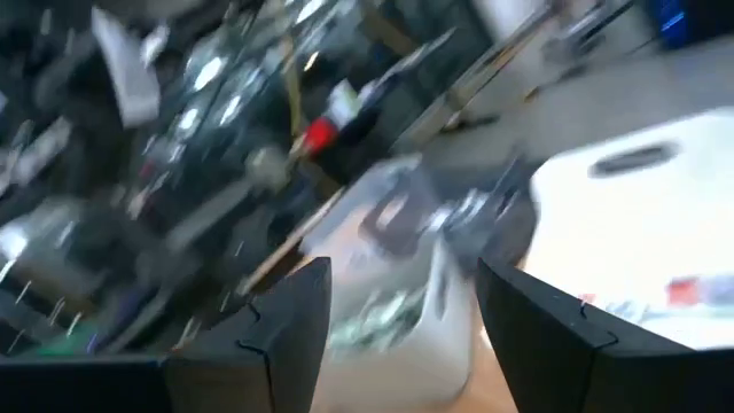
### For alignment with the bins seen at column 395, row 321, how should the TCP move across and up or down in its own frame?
Move the gripper 0.010 m right and 0.175 m down.

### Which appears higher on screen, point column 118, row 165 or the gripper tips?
In the image, point column 118, row 165 appears higher than the gripper tips.

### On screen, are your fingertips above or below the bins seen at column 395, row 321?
In the camera image, the fingertips are above the bins seen at column 395, row 321.

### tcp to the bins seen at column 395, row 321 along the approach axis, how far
0.203 m more.

